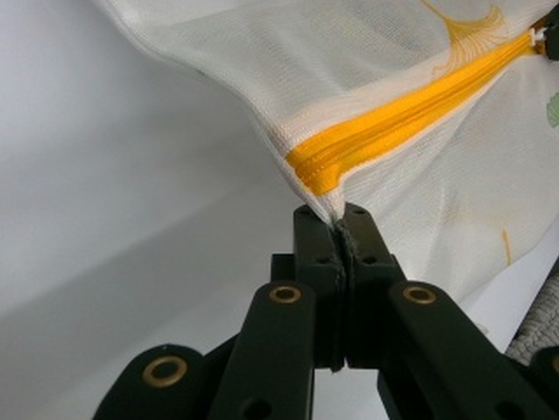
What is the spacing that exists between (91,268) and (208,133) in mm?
75

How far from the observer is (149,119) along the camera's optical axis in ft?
0.546

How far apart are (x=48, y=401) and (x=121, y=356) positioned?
23 millimetres

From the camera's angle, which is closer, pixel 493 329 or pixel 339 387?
pixel 339 387

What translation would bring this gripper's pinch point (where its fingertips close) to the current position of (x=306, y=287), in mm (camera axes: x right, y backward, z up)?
(-9, 39, -8)

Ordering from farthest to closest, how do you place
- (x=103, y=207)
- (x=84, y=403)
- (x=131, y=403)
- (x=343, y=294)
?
1. (x=103, y=207)
2. (x=84, y=403)
3. (x=343, y=294)
4. (x=131, y=403)

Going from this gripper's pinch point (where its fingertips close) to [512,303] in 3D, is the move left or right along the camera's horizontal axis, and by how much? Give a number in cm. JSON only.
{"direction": "right", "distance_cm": 12.2}

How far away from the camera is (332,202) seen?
10.5 cm

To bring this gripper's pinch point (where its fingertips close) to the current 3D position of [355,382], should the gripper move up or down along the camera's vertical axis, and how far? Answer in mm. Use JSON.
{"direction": "down", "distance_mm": 65}

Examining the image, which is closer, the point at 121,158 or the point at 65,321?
the point at 65,321

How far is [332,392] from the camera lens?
152 mm

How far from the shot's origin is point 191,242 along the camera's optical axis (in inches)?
6.05

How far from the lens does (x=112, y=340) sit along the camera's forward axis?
0.132 metres

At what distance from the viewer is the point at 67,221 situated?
0.140m

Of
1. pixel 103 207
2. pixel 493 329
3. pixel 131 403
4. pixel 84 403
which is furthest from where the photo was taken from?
pixel 493 329

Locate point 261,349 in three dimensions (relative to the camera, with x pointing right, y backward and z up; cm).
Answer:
(-0.3, -5.9, -2.2)

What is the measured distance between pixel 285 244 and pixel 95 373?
0.085 m

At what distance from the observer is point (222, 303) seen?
0.491 ft

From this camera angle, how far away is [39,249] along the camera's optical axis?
0.438ft

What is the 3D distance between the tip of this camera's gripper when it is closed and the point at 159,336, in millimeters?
73

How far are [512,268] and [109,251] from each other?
8.75 inches

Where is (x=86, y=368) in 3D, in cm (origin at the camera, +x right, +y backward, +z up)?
(-6.3, -12.6, -5.2)

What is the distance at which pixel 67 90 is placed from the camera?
6.18 inches

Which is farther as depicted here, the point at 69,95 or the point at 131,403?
the point at 69,95

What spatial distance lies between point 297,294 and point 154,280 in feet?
0.286

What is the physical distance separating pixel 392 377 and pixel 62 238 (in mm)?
120

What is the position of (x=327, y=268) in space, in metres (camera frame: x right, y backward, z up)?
(0.010, -0.080, -0.012)
